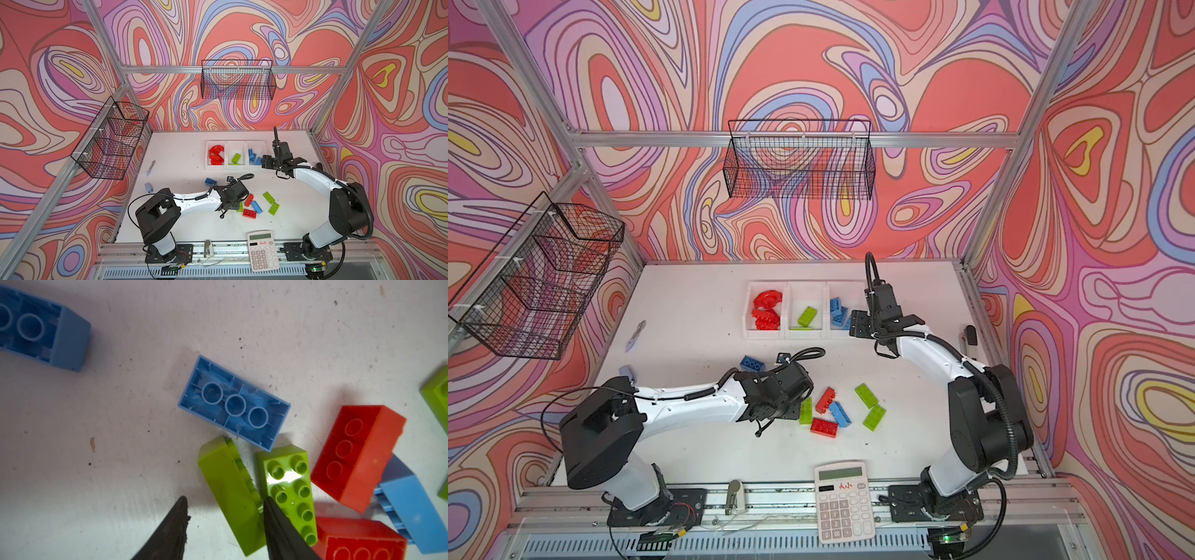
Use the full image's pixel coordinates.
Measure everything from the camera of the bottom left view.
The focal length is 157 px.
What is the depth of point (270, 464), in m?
0.10
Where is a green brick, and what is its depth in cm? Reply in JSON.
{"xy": [229, 498], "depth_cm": 9.2}
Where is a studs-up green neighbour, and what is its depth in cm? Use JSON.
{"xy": [288, 485], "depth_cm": 10.7}
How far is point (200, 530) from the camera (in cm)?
12.3
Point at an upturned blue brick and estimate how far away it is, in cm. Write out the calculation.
Location: (234, 403)
Edge pixels: (188, 380), (280, 427)
Apparent size = √((280 − 188)² + (427 − 380)²) = 103 px
Real size ≈ 6.3 cm
Depth = focal length × real size / apparent size = 157 × 6.3 / 103 = 9.6 cm
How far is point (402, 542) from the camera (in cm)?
11.5
